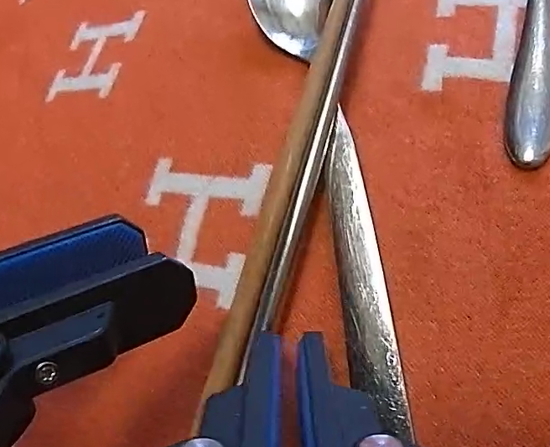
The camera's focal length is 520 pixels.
How distant is the chopsticks at (303, 143) from the spot at (23, 218)? Use centimeters.
A string stretched from the spot at (23, 218) to the chopsticks at (303, 143) would measure 14 cm.
In this picture, how far from the camera is the chopsticks at (303, 143)? Use centimeters.
The photo places the chopsticks at (303, 143) at a depth of 14 cm.
Is the spot at (23, 218) or the spot at (293, 155) the nearer one?
Between the spot at (23, 218) and the spot at (293, 155), the lens is nearest to the spot at (293, 155).
Report the point-to-point distance between the spot at (160, 182) and the spot at (442, 11). Use centimeters.
The Euclidean distance from the spot at (160, 182) to the spot at (442, 11) measures 11 cm.
With the spot at (160, 182) as zero, what's the depth of the spot at (25, 49)? Use centimeters.
Along the depth axis, the spot at (25, 49) lies beyond the spot at (160, 182) by 8 cm.
